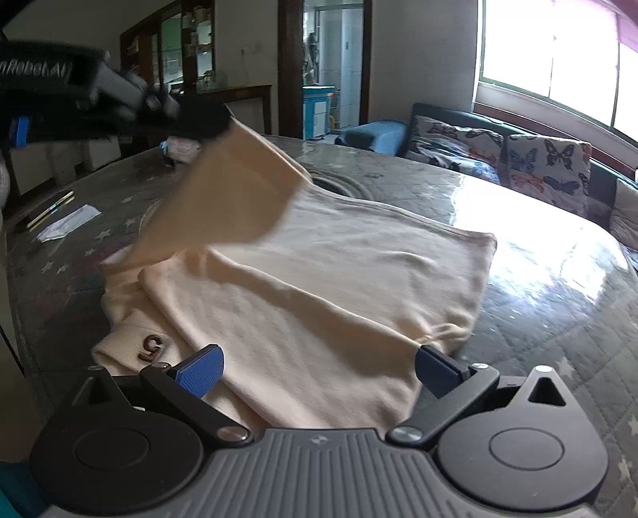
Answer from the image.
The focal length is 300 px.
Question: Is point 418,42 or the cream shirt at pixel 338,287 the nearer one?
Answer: The cream shirt at pixel 338,287

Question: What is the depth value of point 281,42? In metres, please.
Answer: Approximately 1.89 meters

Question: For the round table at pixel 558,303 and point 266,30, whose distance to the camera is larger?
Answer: Point 266,30

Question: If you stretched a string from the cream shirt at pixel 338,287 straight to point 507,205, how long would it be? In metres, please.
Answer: Approximately 0.37 meters

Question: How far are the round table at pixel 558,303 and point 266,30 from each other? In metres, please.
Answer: Approximately 2.77 meters

